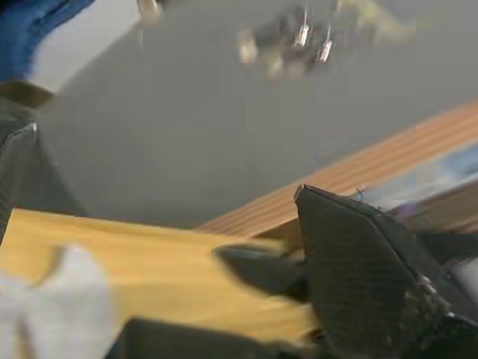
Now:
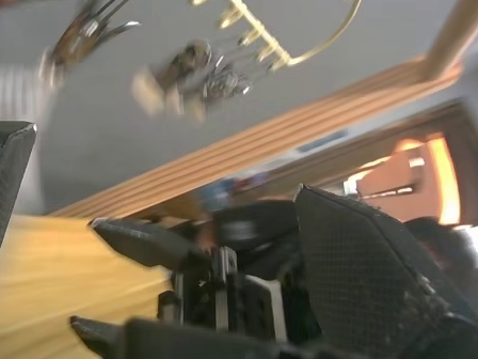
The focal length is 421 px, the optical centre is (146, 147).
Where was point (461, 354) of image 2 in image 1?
on the gripper
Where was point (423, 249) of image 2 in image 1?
on the gripper
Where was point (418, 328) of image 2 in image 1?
on the gripper
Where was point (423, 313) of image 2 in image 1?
on the gripper
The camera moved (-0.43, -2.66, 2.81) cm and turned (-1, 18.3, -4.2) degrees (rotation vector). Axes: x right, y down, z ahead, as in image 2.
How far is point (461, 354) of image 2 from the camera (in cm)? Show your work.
Same point in image 1: it moves with the camera, so can't triangulate
Estimated depth ≈ 5.8 cm
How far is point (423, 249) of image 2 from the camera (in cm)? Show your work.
Same point in image 1: it moves with the camera, so can't triangulate
Estimated depth ≈ 7.0 cm
